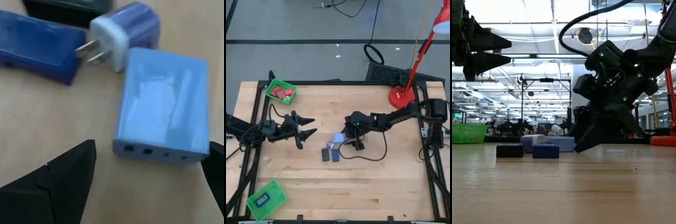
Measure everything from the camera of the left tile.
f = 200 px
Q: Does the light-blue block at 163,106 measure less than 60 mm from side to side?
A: yep
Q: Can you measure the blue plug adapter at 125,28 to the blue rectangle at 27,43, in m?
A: about 0.058 m
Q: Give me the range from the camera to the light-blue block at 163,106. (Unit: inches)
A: about 3.7 in
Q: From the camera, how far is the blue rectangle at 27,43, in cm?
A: about 11.8 cm
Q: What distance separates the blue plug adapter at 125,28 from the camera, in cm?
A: about 11.1 cm
